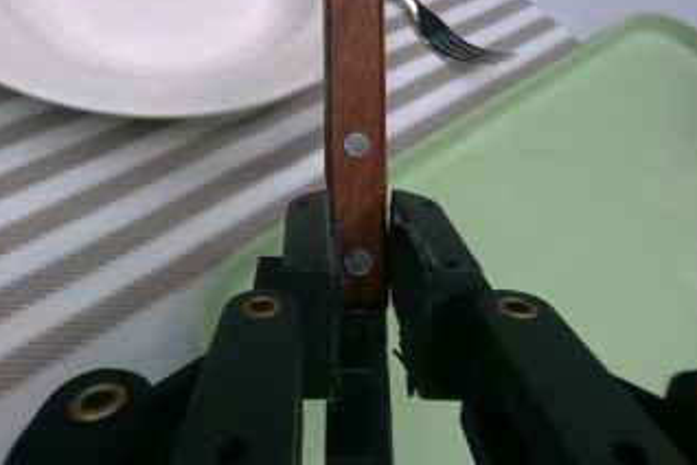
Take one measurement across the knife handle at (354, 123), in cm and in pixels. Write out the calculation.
Actual size: about 1.2 cm
Endpoints: (324, 124), (384, 123)
Apparent size = sqrt((384 - 324)^2 + (124 - 123)^2) = 60 px
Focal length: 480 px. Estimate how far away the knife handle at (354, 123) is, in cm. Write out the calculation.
Depth = focal length * actual size / apparent size = 480 * 1.2 / 60 = 9.6 cm
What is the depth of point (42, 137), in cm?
19.7
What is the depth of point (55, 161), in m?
0.19
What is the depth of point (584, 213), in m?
0.23
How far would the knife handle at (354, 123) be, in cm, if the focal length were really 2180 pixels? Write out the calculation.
Depth = focal length * actual size / apparent size = 2180 * 1.2 / 60 = 43.6 cm
